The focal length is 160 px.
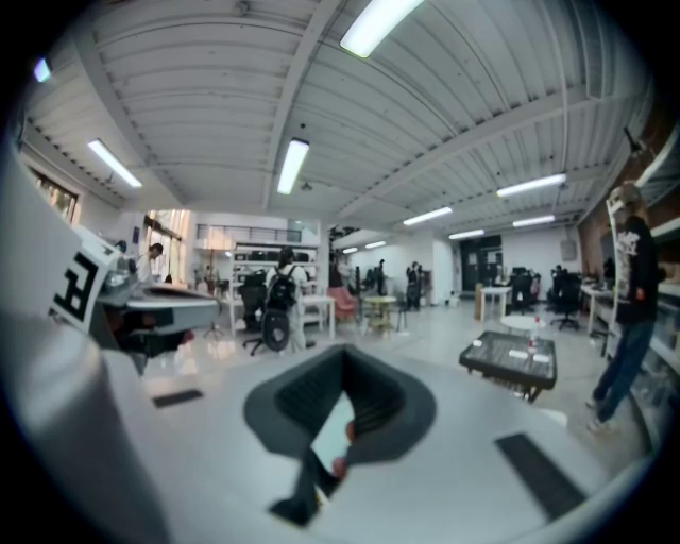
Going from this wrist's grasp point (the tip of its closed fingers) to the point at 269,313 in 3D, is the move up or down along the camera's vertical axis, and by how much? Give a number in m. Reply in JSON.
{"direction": "down", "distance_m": 0.461}

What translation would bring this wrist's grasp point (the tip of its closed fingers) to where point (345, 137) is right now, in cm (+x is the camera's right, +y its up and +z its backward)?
(2.5, 171.4, -158.2)

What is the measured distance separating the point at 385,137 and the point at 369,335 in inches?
127.22

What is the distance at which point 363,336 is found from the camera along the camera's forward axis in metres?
2.93

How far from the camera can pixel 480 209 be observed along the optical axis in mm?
3377

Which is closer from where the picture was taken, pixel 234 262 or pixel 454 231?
pixel 234 262

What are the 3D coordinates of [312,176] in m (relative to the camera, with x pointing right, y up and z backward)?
(-0.558, 1.630, -2.578)

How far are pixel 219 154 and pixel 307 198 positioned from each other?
199.4 cm

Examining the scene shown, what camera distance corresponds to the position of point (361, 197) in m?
3.26

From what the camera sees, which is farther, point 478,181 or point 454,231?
point 454,231

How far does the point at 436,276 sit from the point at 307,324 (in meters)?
4.23

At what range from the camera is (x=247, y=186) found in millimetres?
2641

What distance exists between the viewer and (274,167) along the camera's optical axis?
219.9 cm

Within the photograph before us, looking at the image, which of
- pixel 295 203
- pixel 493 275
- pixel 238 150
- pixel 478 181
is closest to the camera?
pixel 238 150

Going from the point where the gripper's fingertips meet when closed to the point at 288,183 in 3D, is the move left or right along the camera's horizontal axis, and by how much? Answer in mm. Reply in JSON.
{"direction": "left", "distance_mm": 815}

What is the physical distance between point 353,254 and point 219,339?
5.46 meters

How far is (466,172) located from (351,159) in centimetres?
200.3

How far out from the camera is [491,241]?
4777 millimetres

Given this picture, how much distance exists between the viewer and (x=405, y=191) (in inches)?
118.49

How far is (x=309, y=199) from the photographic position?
3.45m

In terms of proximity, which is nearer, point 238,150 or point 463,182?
point 238,150

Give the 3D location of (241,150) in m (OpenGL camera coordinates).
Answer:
(-1.424, 1.644, -1.687)

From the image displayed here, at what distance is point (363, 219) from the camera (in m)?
4.68

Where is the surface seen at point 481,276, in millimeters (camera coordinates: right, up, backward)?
(5329, -315, -5070)

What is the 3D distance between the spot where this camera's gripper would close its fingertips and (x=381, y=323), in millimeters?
3230

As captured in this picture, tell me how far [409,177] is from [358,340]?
2.90 metres

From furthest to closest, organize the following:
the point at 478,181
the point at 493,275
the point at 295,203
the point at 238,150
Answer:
the point at 493,275 → the point at 295,203 → the point at 478,181 → the point at 238,150
